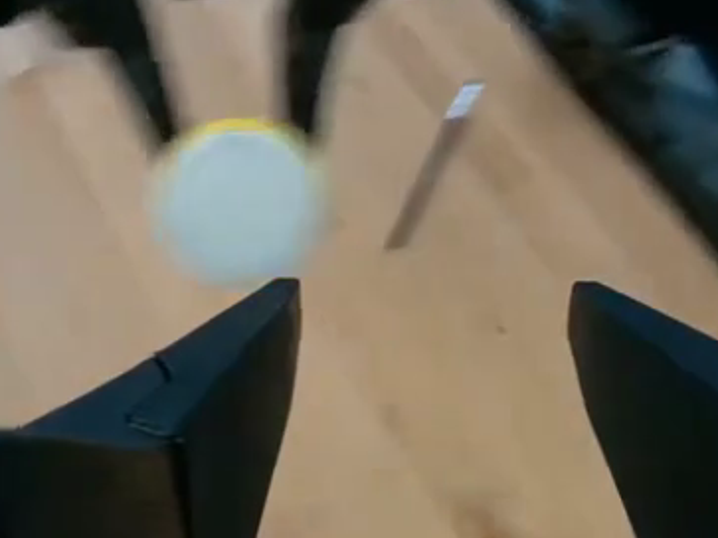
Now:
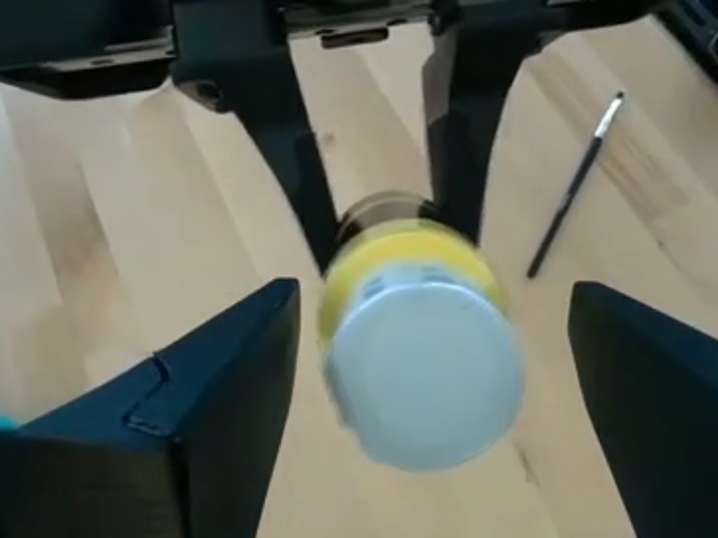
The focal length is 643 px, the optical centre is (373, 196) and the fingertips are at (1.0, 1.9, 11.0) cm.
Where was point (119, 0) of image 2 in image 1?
out of view
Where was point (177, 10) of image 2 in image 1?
out of view
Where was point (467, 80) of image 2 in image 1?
[305, 20]
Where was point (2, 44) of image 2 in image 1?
out of view
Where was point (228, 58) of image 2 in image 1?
out of view
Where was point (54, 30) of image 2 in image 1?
out of view
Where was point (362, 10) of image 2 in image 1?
out of view
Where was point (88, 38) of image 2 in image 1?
out of view
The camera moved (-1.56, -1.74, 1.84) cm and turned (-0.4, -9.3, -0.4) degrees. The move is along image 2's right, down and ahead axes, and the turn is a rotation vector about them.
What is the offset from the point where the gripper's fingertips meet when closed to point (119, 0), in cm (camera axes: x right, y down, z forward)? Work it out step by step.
Match in image 1: out of view, so can't triangulate
Depth by eye ~ 14.9 cm
Right of the camera = (x - centre x) * depth / focal length = (119 - 373) * 14.9 / 643 = -5.9 cm
Down from the camera = (y - centre y) * depth / focal length = (0 - 196) * 14.9 / 643 = -4.5 cm
From the fingertips = (right, down, depth) - fingertips = (-5.9, -4.5, 14.9) - (1.0, 1.9, 11.0) = (-6.9, -6.4, 3.9) cm
Between the fingers? no
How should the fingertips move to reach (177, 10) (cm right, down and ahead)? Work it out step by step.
Match in image 1: out of view, so can't triangulate
Depth by eye ~ 15.5 cm
Right of the camera = (x - centre x) * depth / focal length = (177 - 373) * 15.5 / 643 = -4.7 cm
Down from the camera = (y - centre y) * depth / focal length = (10 - 196) * 15.5 / 643 = -4.5 cm
From the fingertips = (right, down, depth) - fingertips = (-4.7, -4.5, 15.5) - (1.0, 1.9, 11.0) = (-5.7, -6.4, 4.5) cm
Between the fingers? no
